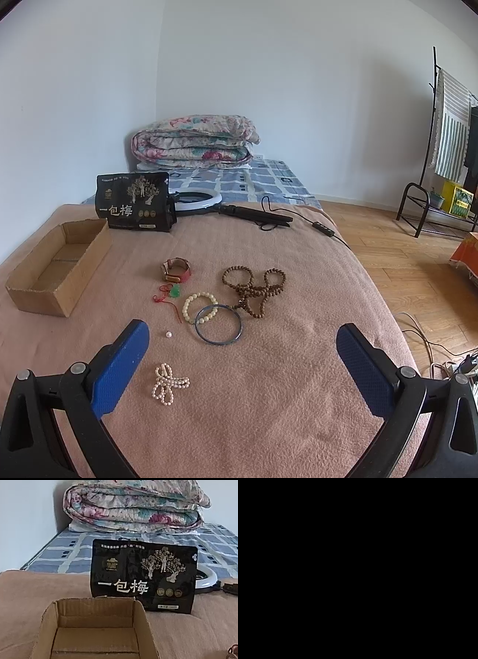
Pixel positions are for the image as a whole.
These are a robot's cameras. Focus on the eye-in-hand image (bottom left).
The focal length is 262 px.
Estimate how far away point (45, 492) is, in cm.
107.4
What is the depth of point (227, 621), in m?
0.541
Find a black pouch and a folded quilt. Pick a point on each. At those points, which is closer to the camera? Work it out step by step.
Black pouch: at (144, 581), depth ≈ 56.8 cm
Folded quilt: at (133, 500), depth ≈ 121.5 cm
Depths: 56.8 < 121.5
Closer to the camera: black pouch
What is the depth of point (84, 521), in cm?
125.4
